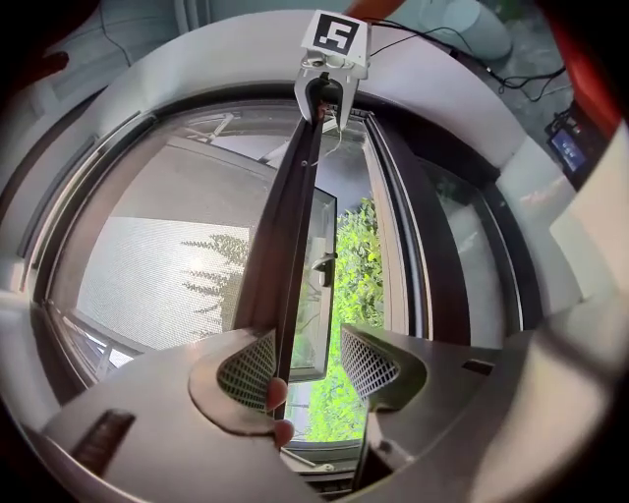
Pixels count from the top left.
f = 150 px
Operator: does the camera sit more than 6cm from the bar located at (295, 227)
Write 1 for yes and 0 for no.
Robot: 1
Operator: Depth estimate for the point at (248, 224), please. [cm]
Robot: 45.5cm
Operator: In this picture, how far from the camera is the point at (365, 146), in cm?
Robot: 43.3cm
